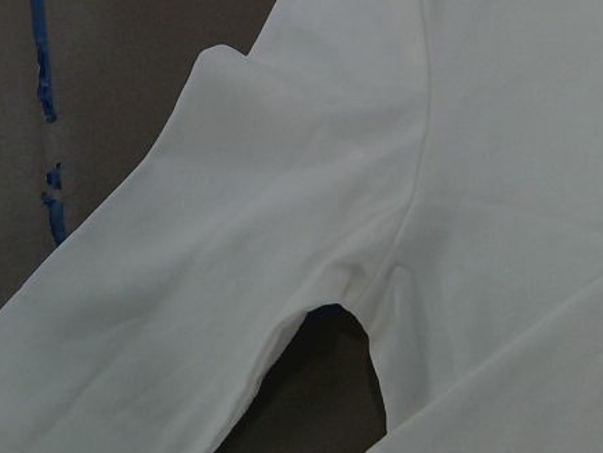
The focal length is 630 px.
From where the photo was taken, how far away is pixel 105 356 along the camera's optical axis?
1.000ft

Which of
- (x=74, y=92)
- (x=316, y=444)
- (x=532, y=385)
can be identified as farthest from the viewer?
(x=74, y=92)

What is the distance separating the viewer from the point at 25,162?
13.99 inches

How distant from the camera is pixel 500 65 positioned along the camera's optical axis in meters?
0.275

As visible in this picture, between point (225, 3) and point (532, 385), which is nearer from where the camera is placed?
point (532, 385)

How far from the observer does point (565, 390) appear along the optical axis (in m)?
0.236

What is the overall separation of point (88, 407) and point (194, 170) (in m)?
0.127

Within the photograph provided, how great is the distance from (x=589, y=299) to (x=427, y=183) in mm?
76

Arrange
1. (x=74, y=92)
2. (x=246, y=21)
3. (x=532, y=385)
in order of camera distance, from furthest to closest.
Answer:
(x=74, y=92) → (x=246, y=21) → (x=532, y=385)

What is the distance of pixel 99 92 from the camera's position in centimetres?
34.9

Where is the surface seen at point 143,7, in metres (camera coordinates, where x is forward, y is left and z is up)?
(0.353, 0.089, 0.123)

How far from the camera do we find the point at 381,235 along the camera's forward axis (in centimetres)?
27.4

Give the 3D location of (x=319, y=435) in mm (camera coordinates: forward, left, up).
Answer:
(262, -7, -87)

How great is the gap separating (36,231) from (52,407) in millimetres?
97

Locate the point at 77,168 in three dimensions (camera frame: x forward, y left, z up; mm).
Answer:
(341, 123, 32)

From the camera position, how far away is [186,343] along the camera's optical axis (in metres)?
0.292

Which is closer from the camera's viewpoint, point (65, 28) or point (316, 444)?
point (316, 444)

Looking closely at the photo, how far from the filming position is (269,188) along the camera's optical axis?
0.978 ft

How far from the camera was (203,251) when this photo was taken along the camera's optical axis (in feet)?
0.990

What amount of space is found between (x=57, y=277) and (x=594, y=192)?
25.3cm

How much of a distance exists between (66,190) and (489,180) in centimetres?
21.8

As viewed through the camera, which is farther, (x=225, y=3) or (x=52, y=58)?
(x=52, y=58)

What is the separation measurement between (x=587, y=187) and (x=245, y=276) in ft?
0.476
